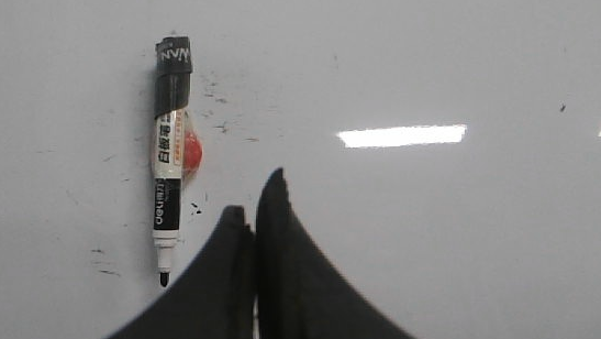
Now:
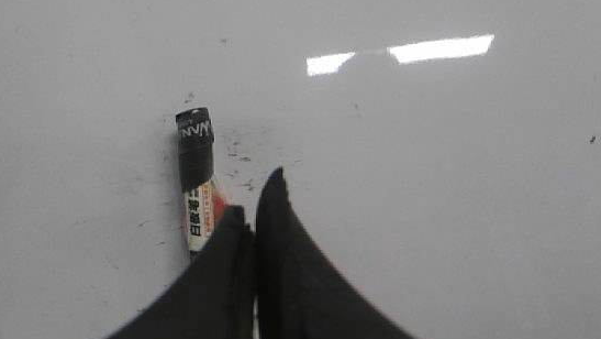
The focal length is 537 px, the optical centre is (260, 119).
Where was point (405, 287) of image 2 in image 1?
[374, 245]
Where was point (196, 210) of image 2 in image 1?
[166, 136]
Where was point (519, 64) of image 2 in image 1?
[493, 30]
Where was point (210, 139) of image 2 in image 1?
[188, 67]
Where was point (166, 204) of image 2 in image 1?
[136, 139]
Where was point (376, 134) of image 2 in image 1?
[353, 87]
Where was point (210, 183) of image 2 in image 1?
[184, 112]
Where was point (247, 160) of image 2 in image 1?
[223, 101]
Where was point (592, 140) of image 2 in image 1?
[562, 108]
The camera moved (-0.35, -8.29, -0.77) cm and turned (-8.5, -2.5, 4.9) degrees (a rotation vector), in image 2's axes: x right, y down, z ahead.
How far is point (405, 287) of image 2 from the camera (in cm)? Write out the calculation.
Match in image 1: (374, 245)
Lens distortion: small
Corrected for the turn = (374, 245) rotated by (8.5, 2.5, -4.9) degrees = (403, 153)
Shift in y = 153 - 287 = -134 px
Pixels from centre = 153 - 119 = 34 px
Depth = (focal length * move down - pixels from centre * move ahead) / shift = (537 * (-8.29) - 34 * (-0.77)) / (-134) = (-4451.73 - (-26.18)) / (-134) = -4425.55 / (-134) = 33.0 cm
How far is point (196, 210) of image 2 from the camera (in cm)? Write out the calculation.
Match in image 1: (166, 136)
Lens distortion: small
Corrected for the turn = (166, 136) rotated by (8.5, 2.5, -4.9) degrees = (188, 63)
Shift in y = 63 - 210 = -147 px
Pixels from centre = 63 - 119 = -56 px
Depth = (focal length * move down - pixels from centre * move ahead) / shift = (537 * (-8.29) - (-56) * (-0.77)) / (-147) = (-4451.73 - 43.12) / (-147) = -4494.85 / (-147) = 30.6 cm
